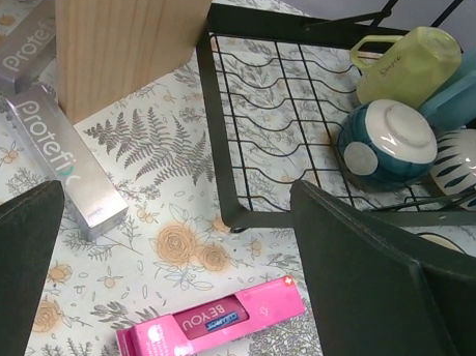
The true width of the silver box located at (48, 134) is 5 cm.
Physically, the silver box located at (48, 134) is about 17 cm in length.
